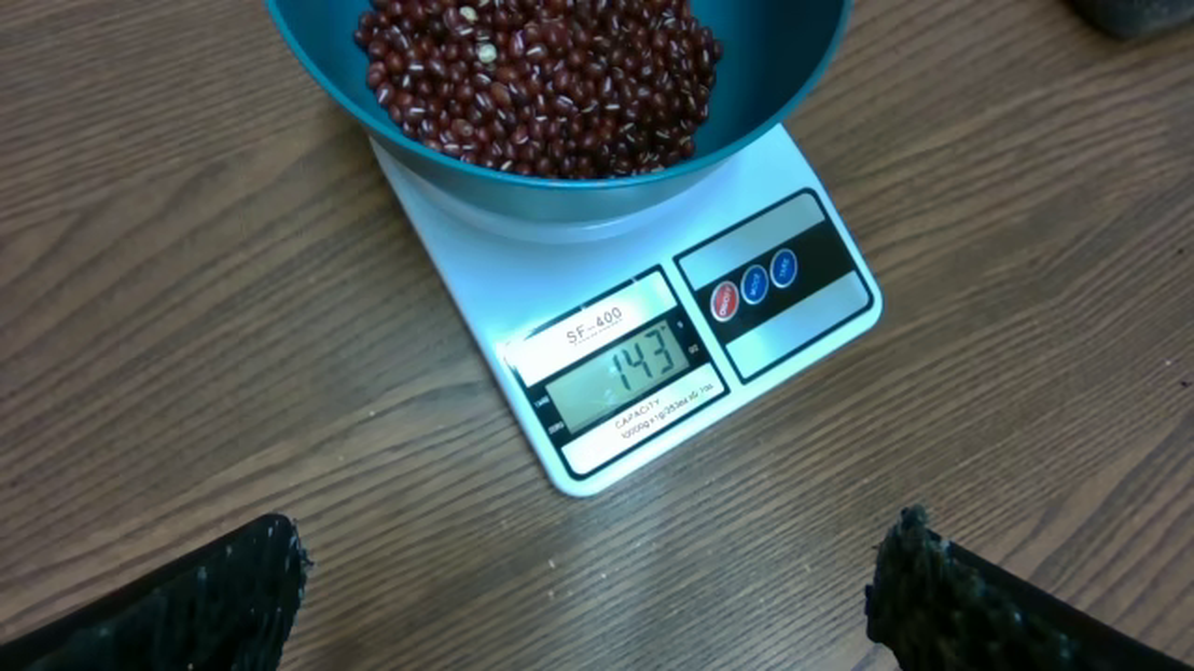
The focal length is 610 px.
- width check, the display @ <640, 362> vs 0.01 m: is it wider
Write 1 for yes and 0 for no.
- 1
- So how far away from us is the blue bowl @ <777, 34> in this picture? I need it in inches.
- 8.0 in
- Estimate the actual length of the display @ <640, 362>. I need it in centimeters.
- 5.1 cm
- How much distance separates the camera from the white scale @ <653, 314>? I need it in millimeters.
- 228 mm
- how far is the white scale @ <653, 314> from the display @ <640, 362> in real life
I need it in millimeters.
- 19 mm
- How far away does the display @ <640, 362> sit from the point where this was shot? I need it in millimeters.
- 225 mm
